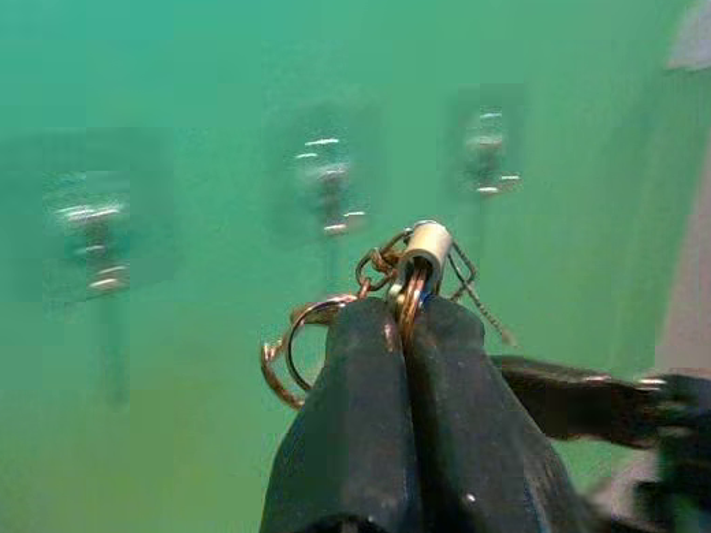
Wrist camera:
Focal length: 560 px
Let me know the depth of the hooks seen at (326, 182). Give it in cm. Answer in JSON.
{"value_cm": 21}
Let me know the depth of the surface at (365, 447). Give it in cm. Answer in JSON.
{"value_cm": 6}
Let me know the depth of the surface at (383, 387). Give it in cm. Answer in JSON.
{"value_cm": 7}
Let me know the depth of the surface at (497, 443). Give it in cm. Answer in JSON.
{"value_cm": 6}
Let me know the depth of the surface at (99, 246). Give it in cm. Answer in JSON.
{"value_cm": 17}
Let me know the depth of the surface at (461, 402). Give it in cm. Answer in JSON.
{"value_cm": 7}
